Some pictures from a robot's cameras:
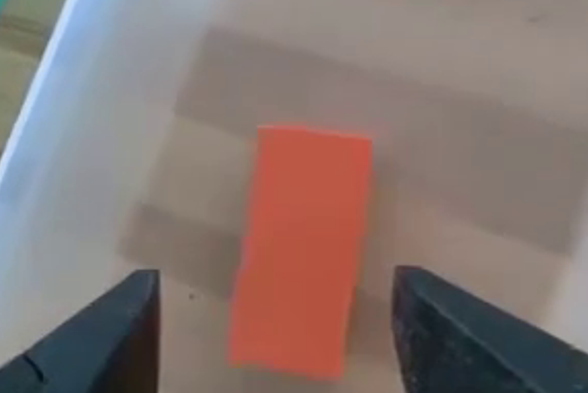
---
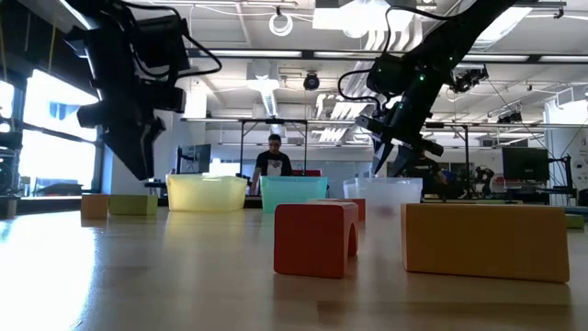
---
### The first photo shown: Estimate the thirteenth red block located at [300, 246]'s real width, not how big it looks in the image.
roughly 3.0 centimeters

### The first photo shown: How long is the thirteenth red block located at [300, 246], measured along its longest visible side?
roughly 6.1 centimeters

